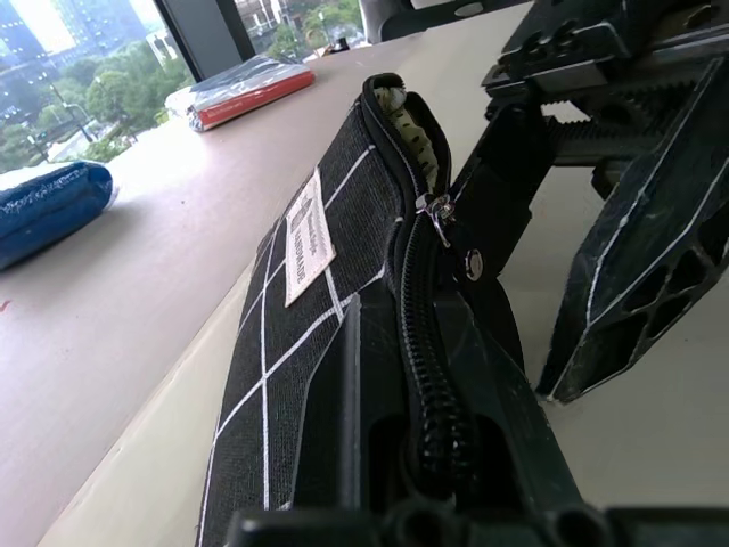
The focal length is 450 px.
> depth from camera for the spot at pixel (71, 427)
0.211 m
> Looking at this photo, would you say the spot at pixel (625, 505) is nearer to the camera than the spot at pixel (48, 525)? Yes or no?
yes
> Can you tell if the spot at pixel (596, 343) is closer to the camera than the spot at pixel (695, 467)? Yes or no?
yes
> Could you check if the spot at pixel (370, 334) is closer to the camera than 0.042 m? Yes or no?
no
